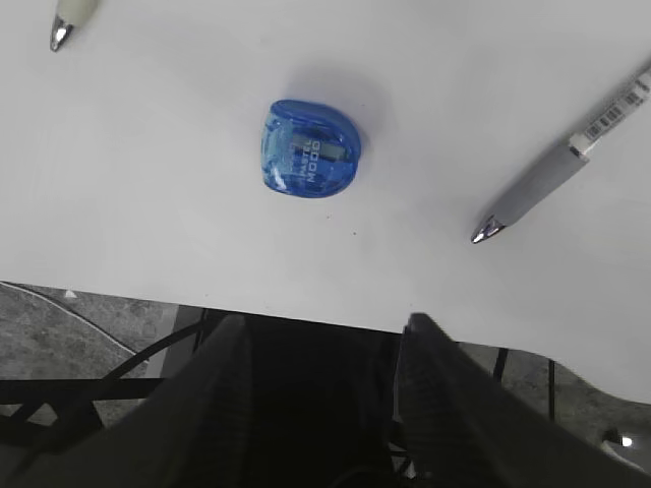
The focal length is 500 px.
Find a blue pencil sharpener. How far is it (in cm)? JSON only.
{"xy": [310, 141], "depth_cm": 19.8}
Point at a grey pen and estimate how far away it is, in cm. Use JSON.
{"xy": [559, 163], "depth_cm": 19.5}
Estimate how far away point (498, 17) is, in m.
0.18
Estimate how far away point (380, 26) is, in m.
0.19
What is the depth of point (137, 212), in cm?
25.0
